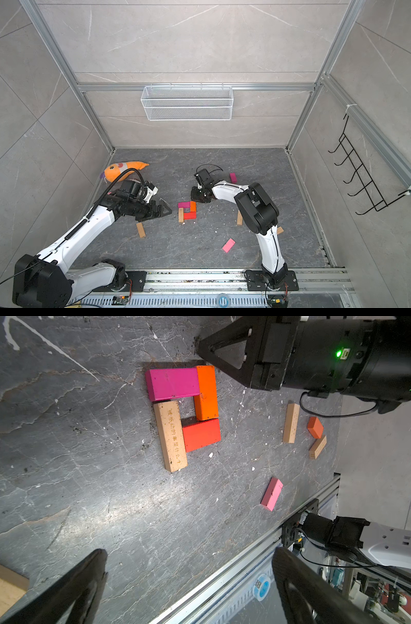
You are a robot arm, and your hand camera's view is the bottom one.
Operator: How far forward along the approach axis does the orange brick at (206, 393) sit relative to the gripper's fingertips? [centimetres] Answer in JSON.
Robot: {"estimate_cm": 16.9}
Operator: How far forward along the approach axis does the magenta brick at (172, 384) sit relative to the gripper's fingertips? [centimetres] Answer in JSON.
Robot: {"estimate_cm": 14.3}
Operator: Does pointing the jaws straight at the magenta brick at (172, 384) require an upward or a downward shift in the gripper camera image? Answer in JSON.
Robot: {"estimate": "up"}
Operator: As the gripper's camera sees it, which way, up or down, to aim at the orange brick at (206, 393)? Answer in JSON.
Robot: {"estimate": "up"}
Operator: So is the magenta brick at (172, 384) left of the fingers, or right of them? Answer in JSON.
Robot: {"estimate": "left"}
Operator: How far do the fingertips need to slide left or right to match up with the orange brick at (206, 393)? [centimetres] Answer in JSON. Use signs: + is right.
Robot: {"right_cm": 2.0}
